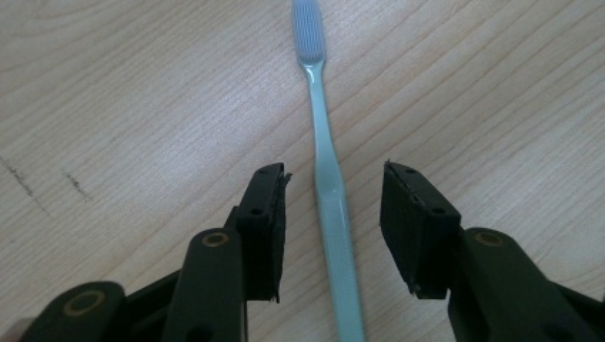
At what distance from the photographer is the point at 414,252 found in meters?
0.077

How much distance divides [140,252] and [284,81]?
10.8 centimetres

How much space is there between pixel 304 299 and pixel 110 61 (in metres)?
0.143

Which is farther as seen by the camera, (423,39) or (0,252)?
(0,252)

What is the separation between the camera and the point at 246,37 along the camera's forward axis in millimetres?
134

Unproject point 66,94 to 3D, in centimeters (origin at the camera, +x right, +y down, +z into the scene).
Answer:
(-10.8, -3.5, 14.0)

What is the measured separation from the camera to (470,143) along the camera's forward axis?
138 millimetres

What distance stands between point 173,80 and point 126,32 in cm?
2.9

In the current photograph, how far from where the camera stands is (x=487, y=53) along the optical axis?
0.432 feet

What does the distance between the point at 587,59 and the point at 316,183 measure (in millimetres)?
127

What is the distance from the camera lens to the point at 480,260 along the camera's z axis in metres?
0.063

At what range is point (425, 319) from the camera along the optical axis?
0.497 feet

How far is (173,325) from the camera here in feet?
0.161

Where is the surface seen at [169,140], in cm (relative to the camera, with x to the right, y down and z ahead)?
(-6.1, -1.4, 14.2)

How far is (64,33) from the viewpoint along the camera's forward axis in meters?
0.136
